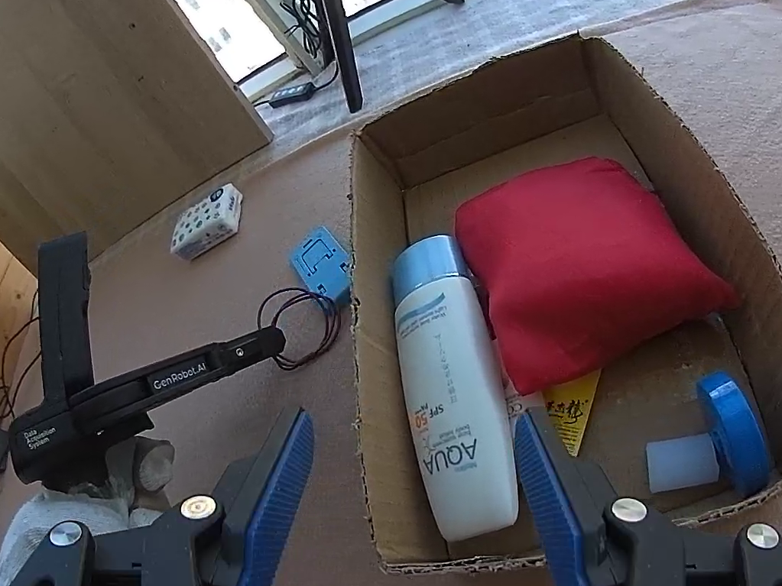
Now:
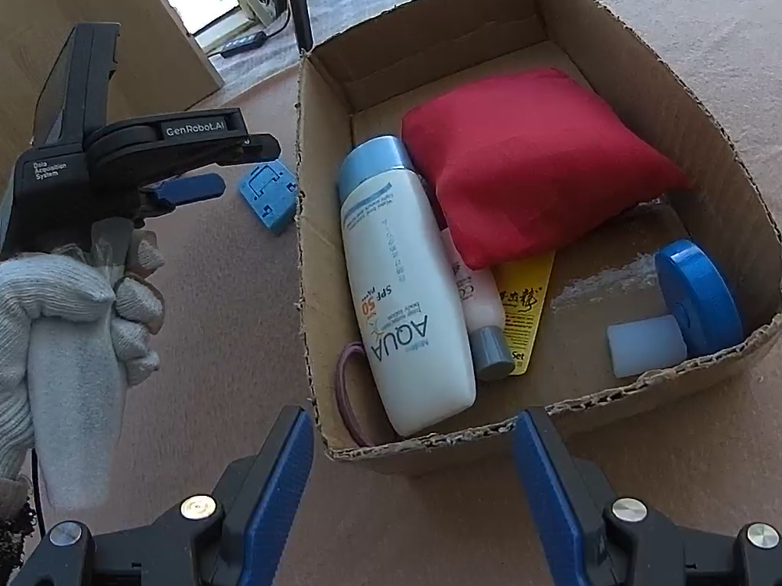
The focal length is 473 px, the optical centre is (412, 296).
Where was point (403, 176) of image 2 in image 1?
[456, 284]
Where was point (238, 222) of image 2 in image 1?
[291, 299]
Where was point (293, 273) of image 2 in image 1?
[348, 359]
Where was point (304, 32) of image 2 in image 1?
[353, 89]
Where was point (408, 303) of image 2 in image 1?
[459, 425]
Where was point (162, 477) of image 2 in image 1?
hidden
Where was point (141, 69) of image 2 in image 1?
[189, 122]
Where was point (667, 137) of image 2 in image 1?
[719, 246]
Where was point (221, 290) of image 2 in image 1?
[276, 367]
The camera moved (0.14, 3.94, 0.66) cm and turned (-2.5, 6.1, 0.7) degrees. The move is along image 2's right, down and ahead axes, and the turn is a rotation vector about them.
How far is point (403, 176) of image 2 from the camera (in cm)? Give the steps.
Match in image 1: (456, 284)
Lens distortion: small
Without the rotation = (456, 284) rotated by (2.5, -6.1, -0.7) degrees = (405, 263)
Shift in y = 263 - 176 = 87 px
Pixels from centre = 263 - 296 = -33 px
Depth = (focal length * move down - pixels from centre * move ahead) / shift = (473 * 3.94 - (-33) * 0.66) / 87 = (1863.62 - (-21.78)) / 87 = 1885.4 / 87 = 21.7 cm
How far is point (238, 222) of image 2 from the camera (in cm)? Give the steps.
Match in image 1: (291, 299)
Lens distortion: too large to triangulate
Depth by eye ≈ 31.4 cm
